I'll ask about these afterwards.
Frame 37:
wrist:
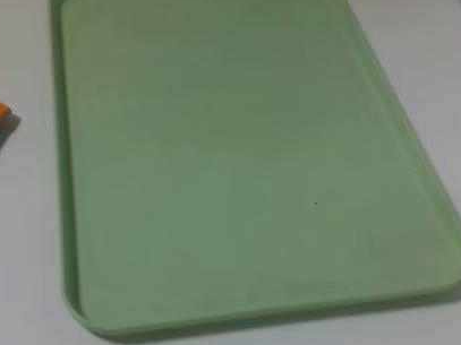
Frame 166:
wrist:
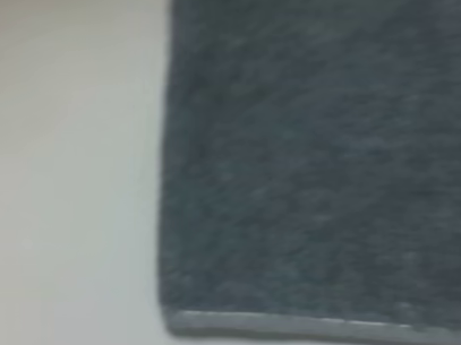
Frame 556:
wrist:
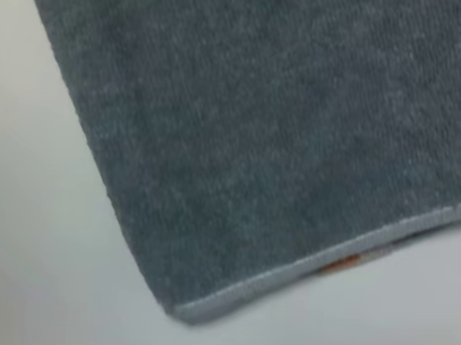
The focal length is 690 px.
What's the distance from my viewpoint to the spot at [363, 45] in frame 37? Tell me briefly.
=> Somewhere near 22.6in.
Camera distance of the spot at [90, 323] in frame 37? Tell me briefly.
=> The camera is 15.5in from the spot at [90, 323] in frame 37.
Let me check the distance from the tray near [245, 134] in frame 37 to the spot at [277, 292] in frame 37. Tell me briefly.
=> My estimate is 5.3in.
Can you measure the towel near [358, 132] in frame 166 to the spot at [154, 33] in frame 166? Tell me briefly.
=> Best guess: 2.8in.
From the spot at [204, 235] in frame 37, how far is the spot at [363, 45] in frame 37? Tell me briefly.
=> About 9.0in apart.
